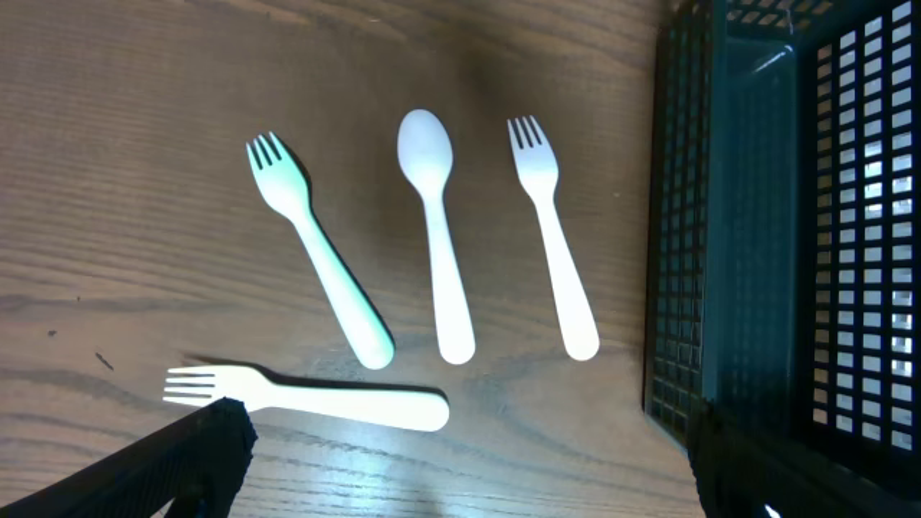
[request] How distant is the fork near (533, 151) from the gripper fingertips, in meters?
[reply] 0.230 m.
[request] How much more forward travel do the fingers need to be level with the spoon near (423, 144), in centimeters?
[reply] 22.0 cm.
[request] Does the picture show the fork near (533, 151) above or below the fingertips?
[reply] Above.
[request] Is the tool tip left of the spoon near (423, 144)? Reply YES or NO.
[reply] NO.
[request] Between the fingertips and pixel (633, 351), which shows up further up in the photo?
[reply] Pixel (633, 351).
